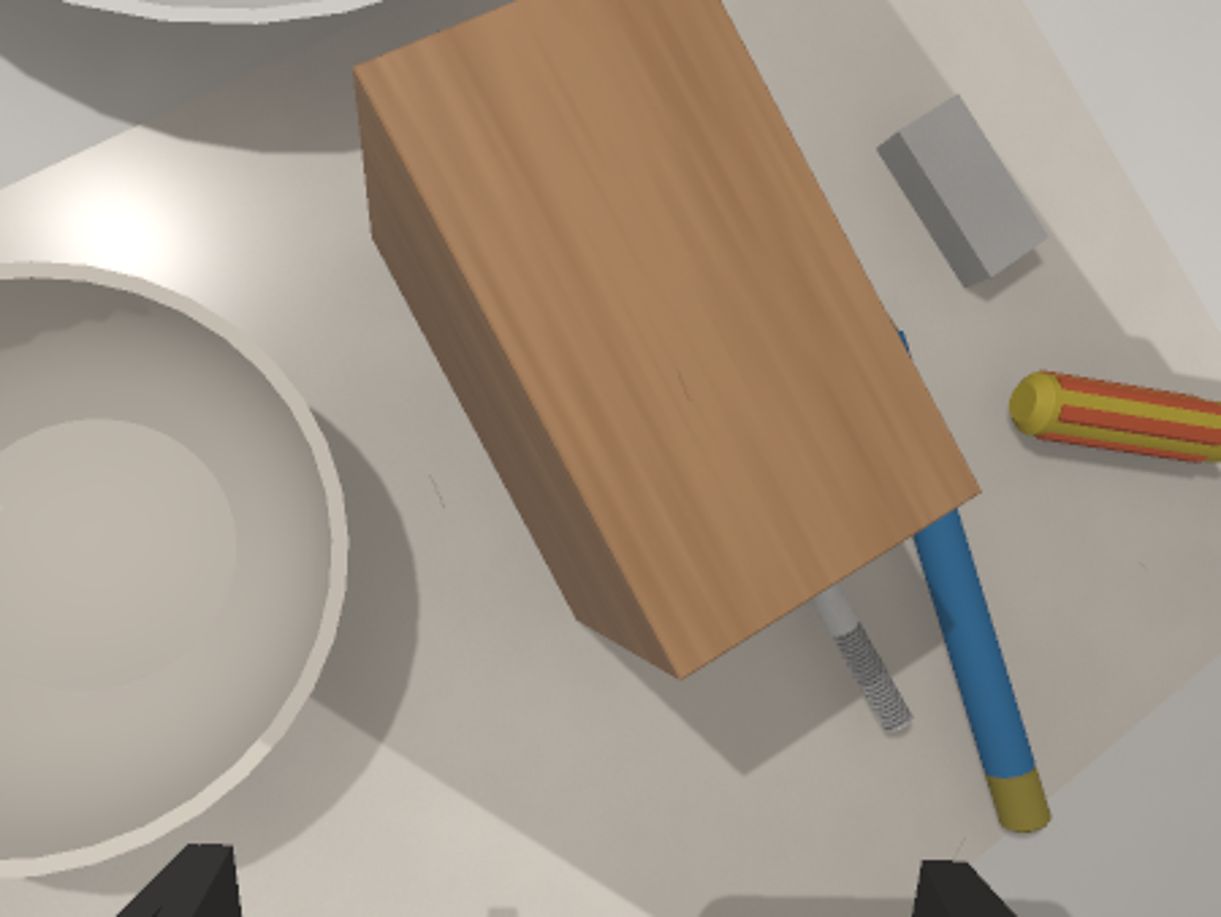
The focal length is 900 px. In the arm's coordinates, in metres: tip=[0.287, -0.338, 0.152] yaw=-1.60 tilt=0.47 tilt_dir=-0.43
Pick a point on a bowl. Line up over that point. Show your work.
Bowl: at (90, 565)
Spot straight below the gripper: (486, 704)
Error right in the image: about -0.084 m
Error up in the image: about 0.031 m
Image right, in the arm's axes = (cos(yaw), sin(yaw)) = (cos(-1.60), sin(-1.60)) = (-0.029, -1.000)
Image up, in the arm's axes = (-sin(yaw), cos(yaw)) = (1.000, -0.029)
Move = error right * image right + error up * image up = -0.084 * (-0.029, -1.000) + 0.031 * (1.000, -0.029) = (0.033, 0.083) m
Goal = tip + move = (0.287, -0.338) + (0.033, 0.083) = (0.320, -0.255) m
Distance to move = sqrt(0.033^2 + 0.083^2) = 0.089 m
Already lined up (within 0.02 m)? 0.089 >= 0.02, so no
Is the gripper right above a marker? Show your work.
Marker: at (980, 674)
Spot straight below the gripper: (486, 704)
Error right in the image: about 0.119 m
Error up in the image: about 0.007 m
Image right, in the arm's axes = (cos(yaw), sin(yaw)) = (cos(-1.60), sin(-1.60)) = (-0.029, -1.000)
Image up, in the arm's axes = (-sin(yaw), cos(yaw)) = (1.000, -0.029)
Move = error right * image right + error up * image up = 0.119 * (-0.029, -1.000) + 0.007 * (1.000, -0.029) = (0.004, -0.119) m
Goal = tip + move = (0.287, -0.338) + (0.004, -0.119) = (0.291, -0.457) m
Distance to move = sqrt(0.004^2 + (-0.119)^2) = 0.119 m
Lined up (within 0.02 m)? 0.119 >= 0.02, so no
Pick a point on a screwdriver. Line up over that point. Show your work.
Screwdriver: at (1132, 419)
Spot straight below the gripper: (486, 704)
Error right in the image: about 0.159 m
Error up in the image: about 0.072 m
Image right, in the arm's axes = (cos(yaw), sin(yaw)) = (cos(-1.60), sin(-1.60)) = (-0.029, -1.000)
Image up, in the arm's axes = (-sin(yaw), cos(yaw)) = (1.000, -0.029)
Move = error right * image right + error up * image up = 0.159 * (-0.029, -1.000) + 0.072 * (1.000, -0.029) = (0.067, -0.161) m
Goal = tip + move = (0.287, -0.338) + (0.067, -0.161) = (0.354, -0.499) m
Distance to move = sqrt(0.067^2 + (-0.161)^2) = 0.174 m
Already lined up (within 0.02 m)? 0.174 >= 0.02, so no
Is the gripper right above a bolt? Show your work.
Bolt: at (861, 657)
Spot straight below the gripper: (486, 704)
Error right in the image: about 0.088 m
Error up in the image: about 0.012 m
Image right, in the arm's axes = (cos(yaw), sin(yaw)) = (cos(-1.60), sin(-1.60)) = (-0.029, -1.000)
Image up, in the arm's axes = (-sin(yaw), cos(yaw)) = (1.000, -0.029)
Move = error right * image right + error up * image up = 0.088 * (-0.029, -1.000) + 0.012 * (1.000, -0.029) = (0.009, -0.088) m
Goal = tip + move = (0.287, -0.338) + (0.009, -0.088) = (0.296, -0.426) m
Distance to move = sqrt(0.009^2 + (-0.088)^2) = 0.088 m
Lined up (within 0.02 m)? 0.088 >= 0.02, so no
